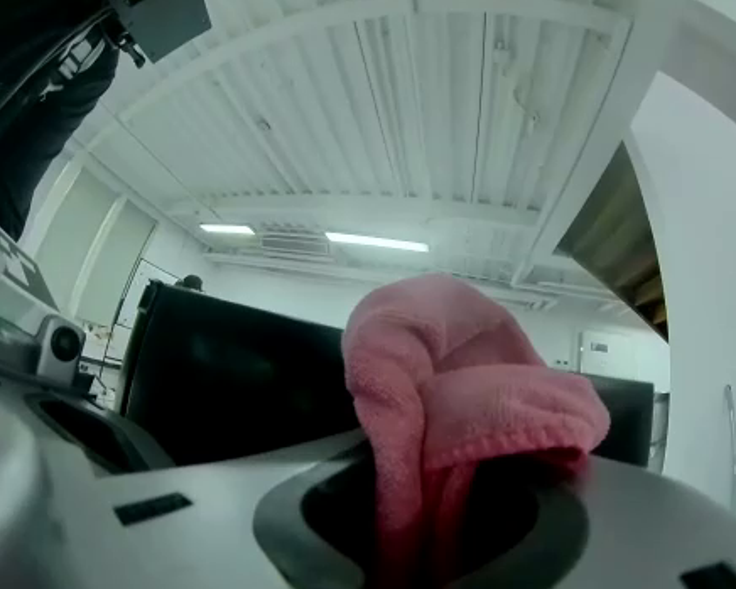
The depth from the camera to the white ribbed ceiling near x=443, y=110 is 151 cm.
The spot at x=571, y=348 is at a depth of 283 cm.
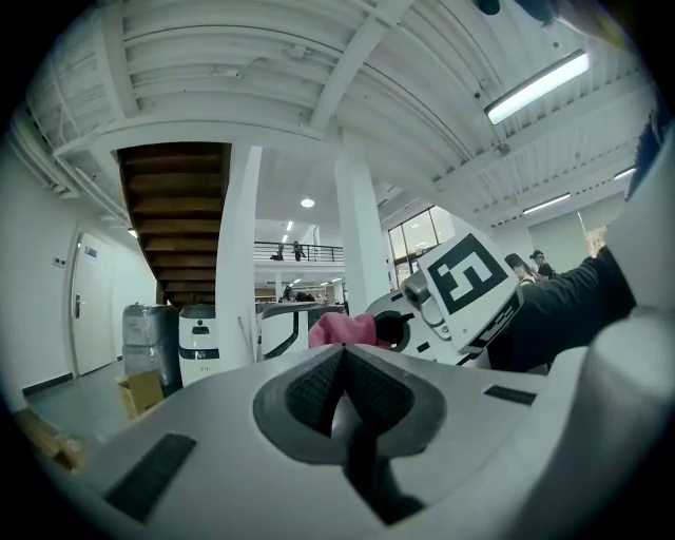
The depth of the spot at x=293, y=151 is 121 cm.
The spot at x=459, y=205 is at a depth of 249 cm.
